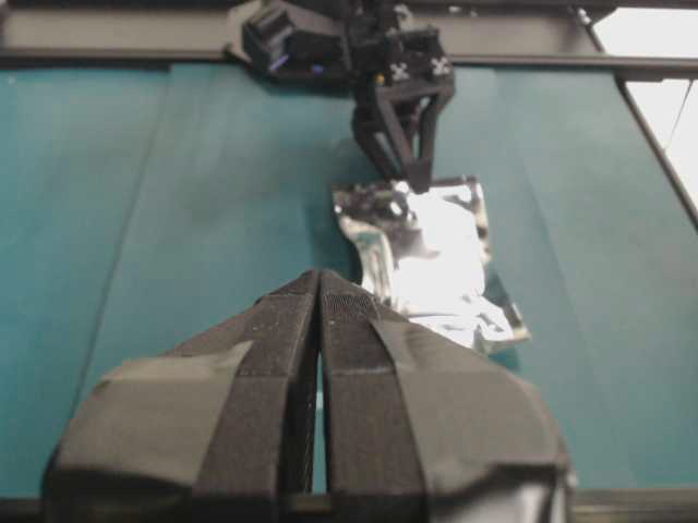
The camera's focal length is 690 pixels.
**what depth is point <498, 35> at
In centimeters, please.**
73.6

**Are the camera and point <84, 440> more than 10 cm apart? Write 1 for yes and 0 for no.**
0

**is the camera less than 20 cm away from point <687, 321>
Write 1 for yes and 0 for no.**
0

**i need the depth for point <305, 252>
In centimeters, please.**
48.9

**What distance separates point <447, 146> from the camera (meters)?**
0.586

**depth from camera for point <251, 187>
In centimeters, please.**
54.0

